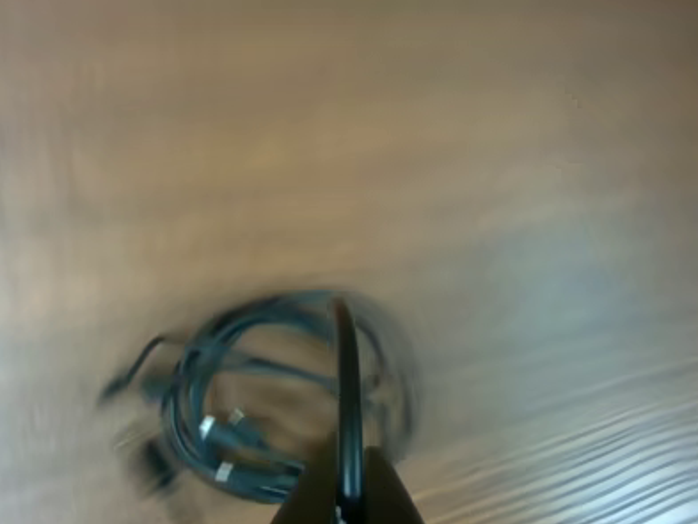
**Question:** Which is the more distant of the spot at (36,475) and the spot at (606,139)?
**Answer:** The spot at (606,139).

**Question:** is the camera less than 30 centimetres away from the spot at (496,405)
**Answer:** No.

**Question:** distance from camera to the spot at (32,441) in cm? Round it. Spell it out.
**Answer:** Thirty centimetres.

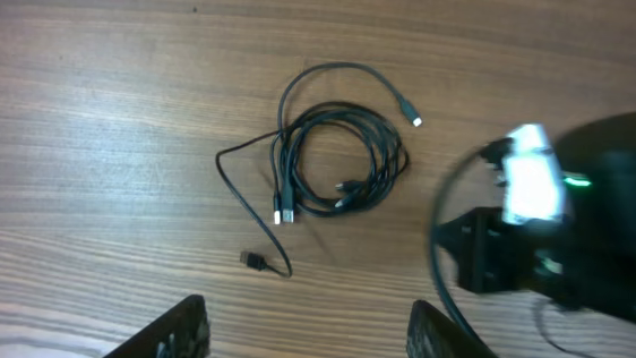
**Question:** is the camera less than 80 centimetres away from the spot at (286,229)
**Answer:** Yes.

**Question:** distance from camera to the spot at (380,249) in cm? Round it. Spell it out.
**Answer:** Forty centimetres.

